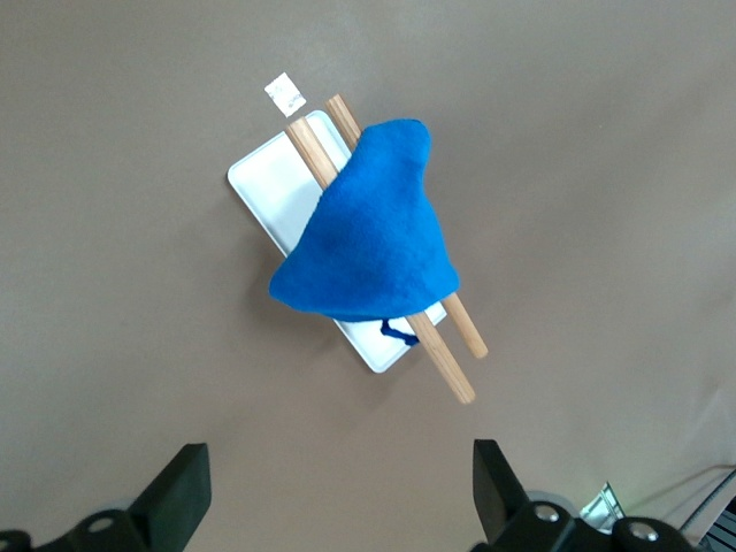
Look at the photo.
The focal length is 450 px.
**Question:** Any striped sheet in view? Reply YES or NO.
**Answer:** NO

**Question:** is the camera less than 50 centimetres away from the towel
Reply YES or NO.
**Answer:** YES

